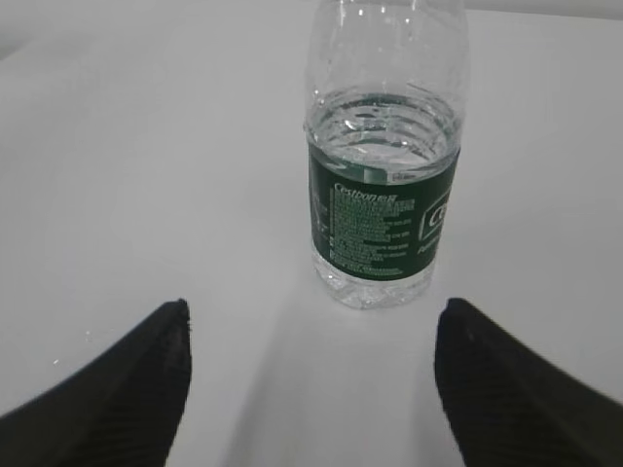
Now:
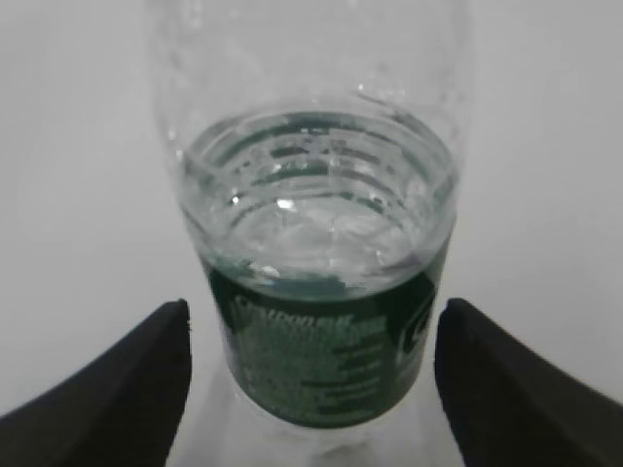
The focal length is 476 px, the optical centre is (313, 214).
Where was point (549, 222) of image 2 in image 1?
[545, 188]
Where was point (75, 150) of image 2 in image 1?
[198, 118]
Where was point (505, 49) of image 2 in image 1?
[534, 59]
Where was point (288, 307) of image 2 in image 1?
[363, 188]
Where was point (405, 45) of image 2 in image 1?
[451, 52]
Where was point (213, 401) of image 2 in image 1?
[299, 277]
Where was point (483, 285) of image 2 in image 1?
[488, 225]
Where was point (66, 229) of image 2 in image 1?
[197, 170]
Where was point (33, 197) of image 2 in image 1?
[172, 148]
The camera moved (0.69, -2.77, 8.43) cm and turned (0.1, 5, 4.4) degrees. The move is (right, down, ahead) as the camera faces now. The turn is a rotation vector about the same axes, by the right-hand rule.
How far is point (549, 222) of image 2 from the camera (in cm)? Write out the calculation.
Match in image 1: (545, 188)
Lens distortion: small
With the camera's turn undone = (545, 188) rotated by (-0.1, -5, -4.4) degrees = (493, 174)
Shift in x = 493 - 549 = -56 px
Pixels from centre = 493 - 313 = 180 px
Depth = (focal length * move right - pixels from centre * move ahead) / shift = (476 * 0.69 - 180 * 8.43) / (-56) = (328.44 - 1517.4) / (-56) = -1188.96 / (-56) = 21.2 cm
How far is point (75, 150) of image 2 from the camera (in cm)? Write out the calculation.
Match in image 1: (198, 118)
Lens distortion: small
With the camera's turn undone = (198, 118) rotated by (-0.1, -5, -4.4) degrees = (146, 127)
Shift in x = 146 - 75 = 71 px
Pixels from centre = 146 - 313 = -167 px
Depth = (focal length * move right - pixels from centre * move ahead) / shift = (476 * 0.69 - (-167) * 8.43) / 71 = (328.44 - (-1407.81)) / 71 = 1736.25 / 71 = 24.5 cm
